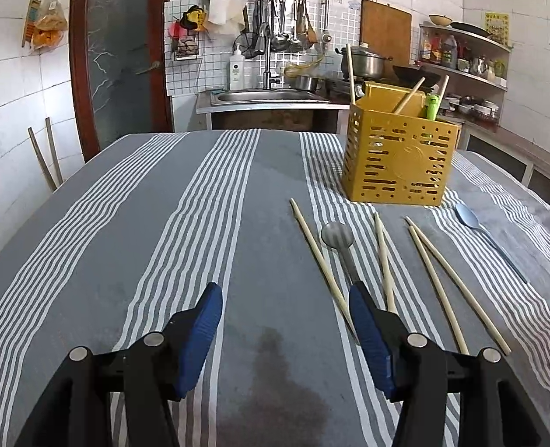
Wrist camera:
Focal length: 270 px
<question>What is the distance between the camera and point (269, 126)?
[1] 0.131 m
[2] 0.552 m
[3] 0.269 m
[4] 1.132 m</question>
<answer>4</answer>
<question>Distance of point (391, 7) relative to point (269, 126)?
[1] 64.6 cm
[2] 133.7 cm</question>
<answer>2</answer>
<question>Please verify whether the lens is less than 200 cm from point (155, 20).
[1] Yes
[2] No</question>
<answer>1</answer>
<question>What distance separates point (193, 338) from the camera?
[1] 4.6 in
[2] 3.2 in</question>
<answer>2</answer>
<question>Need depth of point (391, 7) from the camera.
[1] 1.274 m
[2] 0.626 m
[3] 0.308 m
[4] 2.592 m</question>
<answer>1</answer>
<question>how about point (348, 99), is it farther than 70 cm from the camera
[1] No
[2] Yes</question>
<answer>2</answer>
